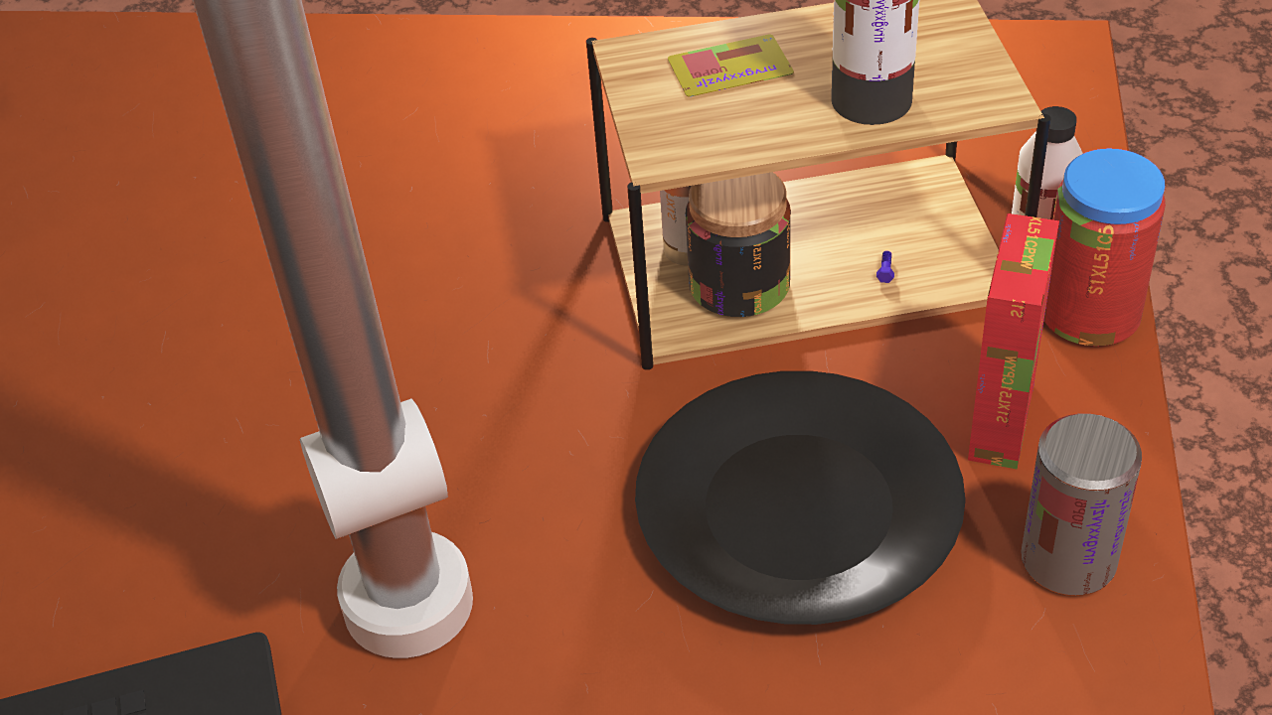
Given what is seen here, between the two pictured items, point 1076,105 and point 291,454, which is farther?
point 1076,105

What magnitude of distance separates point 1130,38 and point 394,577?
6.899 feet

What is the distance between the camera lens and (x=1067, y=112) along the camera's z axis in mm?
1368

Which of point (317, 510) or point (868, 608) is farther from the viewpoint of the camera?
point (317, 510)

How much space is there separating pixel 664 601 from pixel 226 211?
583 millimetres

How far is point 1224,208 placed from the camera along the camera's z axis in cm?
259.2

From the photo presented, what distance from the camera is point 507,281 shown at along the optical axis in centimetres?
145.8

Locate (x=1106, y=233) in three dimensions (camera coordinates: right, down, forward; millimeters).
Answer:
(344, -91, 1277)

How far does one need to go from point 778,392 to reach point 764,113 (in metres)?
0.211

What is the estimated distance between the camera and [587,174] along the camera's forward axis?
1.549 meters

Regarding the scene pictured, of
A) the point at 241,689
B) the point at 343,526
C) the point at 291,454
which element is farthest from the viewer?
the point at 291,454

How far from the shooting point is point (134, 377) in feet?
4.609

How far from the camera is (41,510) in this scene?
1.312 meters

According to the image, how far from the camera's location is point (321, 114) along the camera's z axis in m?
0.930

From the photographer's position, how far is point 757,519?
126.2cm

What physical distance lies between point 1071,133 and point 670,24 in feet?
1.576

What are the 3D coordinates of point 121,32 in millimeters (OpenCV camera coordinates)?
(-514, -325, 1744)
